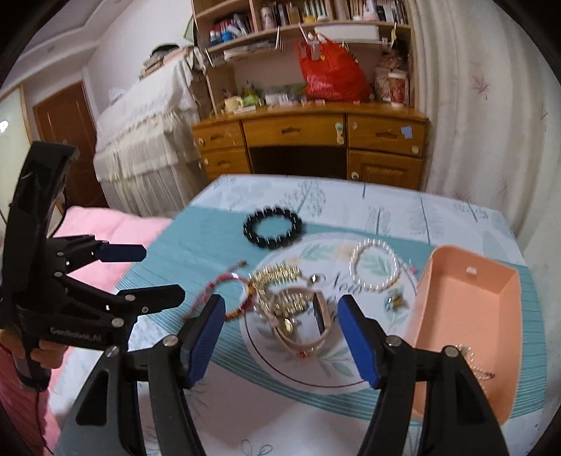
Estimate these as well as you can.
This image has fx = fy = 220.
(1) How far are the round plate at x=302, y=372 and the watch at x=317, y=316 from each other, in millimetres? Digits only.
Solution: 58
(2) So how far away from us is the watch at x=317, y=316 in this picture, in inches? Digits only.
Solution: 8.0
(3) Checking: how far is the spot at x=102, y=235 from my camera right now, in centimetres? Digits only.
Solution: 68.5
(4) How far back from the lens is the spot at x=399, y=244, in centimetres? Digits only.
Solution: 26.4
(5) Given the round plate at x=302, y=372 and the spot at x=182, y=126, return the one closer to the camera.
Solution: round plate at x=302, y=372
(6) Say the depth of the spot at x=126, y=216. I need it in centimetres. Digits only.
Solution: 76.8
